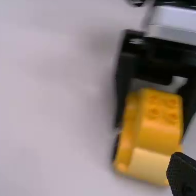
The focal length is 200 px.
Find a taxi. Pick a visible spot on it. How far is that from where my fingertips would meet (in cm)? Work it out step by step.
Where the fingertips would meet: at (71, 164), depth ≈ 9.5 cm
Taxi: at (158, 126), depth ≈ 17.1 cm
Ahead = object depth - fingertip depth = 17.1 - 9.5 = 7.6 cm
Right of the fingertips ≈ 7.5 cm
Down from the fingertips ≈ -0.5 cm
Distance = √(ahead² + right² + down²) = √(7.6² + 7.5² + (-0.5)²) = 10.7 cm
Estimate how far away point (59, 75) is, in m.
0.283
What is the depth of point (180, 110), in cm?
18.3
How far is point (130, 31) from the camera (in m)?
0.218
